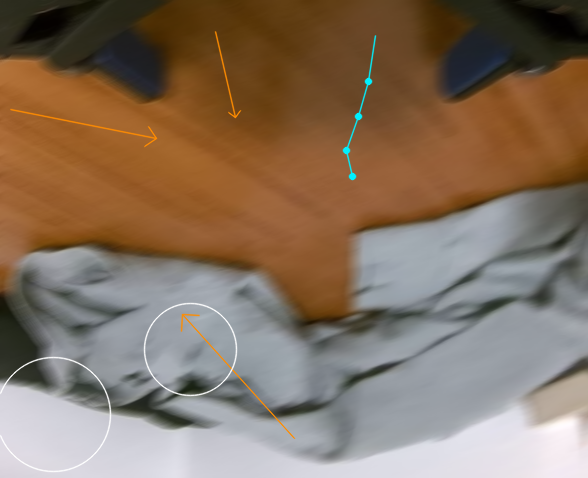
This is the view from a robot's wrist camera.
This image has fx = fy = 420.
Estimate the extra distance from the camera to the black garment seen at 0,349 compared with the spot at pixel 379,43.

Roughly 19.1cm.

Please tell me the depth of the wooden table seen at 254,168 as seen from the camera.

Roughly 18.9cm.

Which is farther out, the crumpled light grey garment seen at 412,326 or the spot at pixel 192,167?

The crumpled light grey garment seen at 412,326.

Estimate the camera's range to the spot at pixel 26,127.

Roughly 15.8cm.

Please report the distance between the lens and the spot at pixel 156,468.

Roughly 56.7cm.

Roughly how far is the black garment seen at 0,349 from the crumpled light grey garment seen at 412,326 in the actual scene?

Roughly 36.7cm.

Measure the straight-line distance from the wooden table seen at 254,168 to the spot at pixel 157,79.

Roughly 7.4cm.

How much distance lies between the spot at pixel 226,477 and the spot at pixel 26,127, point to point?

Roughly 53.9cm.

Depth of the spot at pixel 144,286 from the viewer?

Roughly 22.2cm.

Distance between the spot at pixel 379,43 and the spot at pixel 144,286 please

Roughly 17.0cm.

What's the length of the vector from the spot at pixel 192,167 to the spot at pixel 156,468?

Roughly 57.0cm.

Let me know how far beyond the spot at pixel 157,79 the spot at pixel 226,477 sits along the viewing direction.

Roughly 41.1cm.

